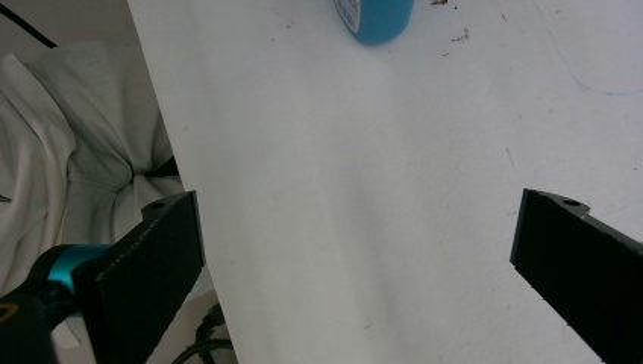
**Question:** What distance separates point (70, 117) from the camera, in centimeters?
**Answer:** 39.2 cm

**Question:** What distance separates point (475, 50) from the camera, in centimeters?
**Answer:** 24.7 cm

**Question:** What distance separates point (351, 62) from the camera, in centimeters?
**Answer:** 25.6 cm

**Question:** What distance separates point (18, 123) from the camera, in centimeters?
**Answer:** 34.6 cm

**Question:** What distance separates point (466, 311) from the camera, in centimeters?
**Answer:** 23.2 cm

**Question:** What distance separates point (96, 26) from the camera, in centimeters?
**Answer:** 104.5 cm

